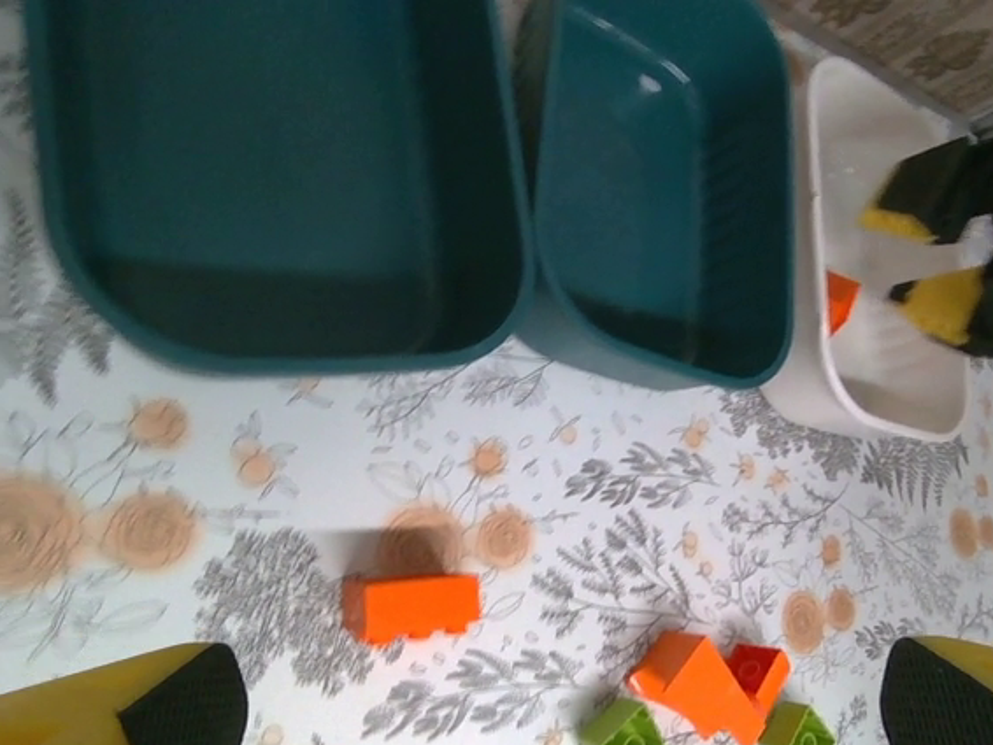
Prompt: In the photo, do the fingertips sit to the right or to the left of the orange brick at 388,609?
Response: right

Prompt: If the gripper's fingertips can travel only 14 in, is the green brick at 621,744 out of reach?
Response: no

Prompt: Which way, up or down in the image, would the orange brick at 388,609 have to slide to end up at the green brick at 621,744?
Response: down

